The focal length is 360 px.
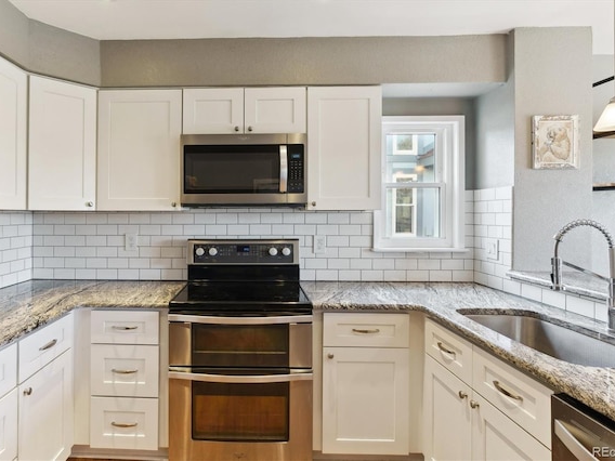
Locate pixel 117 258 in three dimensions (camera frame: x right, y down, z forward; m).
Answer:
(-1.28, 0.19, 2.44)

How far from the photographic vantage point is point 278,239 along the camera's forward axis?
2322mm

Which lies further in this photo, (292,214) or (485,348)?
(292,214)

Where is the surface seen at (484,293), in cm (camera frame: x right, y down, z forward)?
(103, 37, 205)

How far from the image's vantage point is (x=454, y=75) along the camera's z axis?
2106 mm

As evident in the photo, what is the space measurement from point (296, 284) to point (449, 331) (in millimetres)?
1003

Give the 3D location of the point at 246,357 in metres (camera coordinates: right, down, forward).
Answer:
(-0.31, 0.64, 1.79)

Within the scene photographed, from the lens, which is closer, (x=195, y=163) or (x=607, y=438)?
(x=607, y=438)

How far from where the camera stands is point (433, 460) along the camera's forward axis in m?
1.68

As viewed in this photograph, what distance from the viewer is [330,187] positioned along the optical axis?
83.6 inches

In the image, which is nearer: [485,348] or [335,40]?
[485,348]

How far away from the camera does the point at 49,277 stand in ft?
8.05

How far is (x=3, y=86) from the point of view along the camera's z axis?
181cm

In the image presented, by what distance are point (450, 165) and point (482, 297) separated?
3.14 ft

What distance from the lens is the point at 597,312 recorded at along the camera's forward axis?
1.50 meters

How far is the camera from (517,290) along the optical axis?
1.98 metres

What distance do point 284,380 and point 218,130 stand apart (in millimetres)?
1452

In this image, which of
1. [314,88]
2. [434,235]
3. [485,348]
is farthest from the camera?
[434,235]

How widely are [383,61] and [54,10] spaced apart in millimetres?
1807

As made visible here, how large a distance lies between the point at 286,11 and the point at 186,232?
4.81 feet

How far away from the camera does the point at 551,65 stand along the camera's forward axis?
198cm

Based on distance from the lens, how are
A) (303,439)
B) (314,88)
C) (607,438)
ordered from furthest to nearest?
(314,88)
(303,439)
(607,438)

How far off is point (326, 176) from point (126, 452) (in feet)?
6.05
